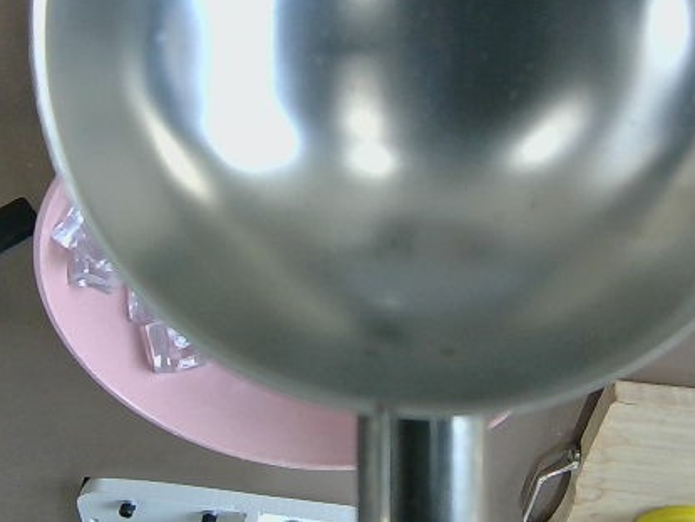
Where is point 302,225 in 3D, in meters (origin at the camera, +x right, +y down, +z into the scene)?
(-0.006, -0.005, 0.110)

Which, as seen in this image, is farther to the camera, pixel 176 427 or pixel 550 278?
pixel 176 427

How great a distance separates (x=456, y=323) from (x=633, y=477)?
421mm

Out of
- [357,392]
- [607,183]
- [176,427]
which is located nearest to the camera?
[357,392]

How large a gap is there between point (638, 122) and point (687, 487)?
0.427m

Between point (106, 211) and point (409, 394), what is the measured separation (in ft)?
0.146

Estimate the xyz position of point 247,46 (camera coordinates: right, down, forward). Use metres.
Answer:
(-0.015, -0.031, 0.112)

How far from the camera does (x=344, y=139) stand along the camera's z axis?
0.377 feet

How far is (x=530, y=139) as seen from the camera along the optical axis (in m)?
0.115

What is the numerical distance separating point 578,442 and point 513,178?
0.408m

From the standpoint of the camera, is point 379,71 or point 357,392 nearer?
point 357,392

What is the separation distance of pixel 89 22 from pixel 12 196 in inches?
12.90

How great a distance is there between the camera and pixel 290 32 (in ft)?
0.372

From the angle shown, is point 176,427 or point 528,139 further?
point 176,427

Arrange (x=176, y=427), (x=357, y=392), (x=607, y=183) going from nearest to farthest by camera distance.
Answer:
(x=357, y=392) < (x=607, y=183) < (x=176, y=427)

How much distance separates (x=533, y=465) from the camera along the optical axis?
0.506m

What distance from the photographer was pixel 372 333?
102 mm

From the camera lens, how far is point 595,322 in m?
0.104

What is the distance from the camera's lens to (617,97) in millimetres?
116

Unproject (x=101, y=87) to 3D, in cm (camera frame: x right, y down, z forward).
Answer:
(-3.3, -2.3, 10.1)

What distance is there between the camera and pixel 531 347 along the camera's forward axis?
0.332ft

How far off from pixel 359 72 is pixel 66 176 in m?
0.045

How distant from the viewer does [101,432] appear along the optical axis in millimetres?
530
